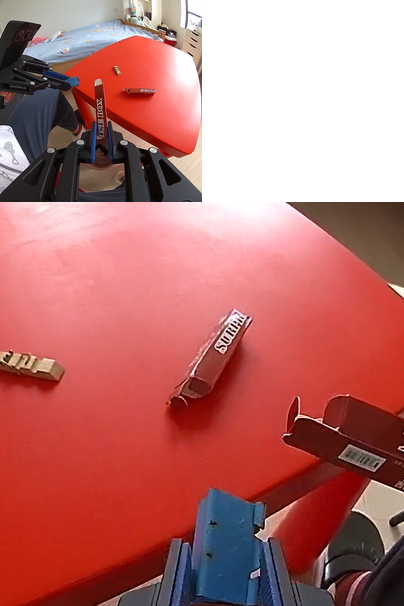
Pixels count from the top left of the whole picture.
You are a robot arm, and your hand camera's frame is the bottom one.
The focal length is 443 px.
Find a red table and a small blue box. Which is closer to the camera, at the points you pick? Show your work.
Red table: at (77, 249), depth ≈ 34.7 cm
Small blue box: at (226, 553), depth ≈ 12.0 cm
Compare the depths: 12.0 < 34.7
Answer: small blue box
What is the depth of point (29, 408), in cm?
24.5
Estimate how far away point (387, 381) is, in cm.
31.0
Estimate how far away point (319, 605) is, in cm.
9.0
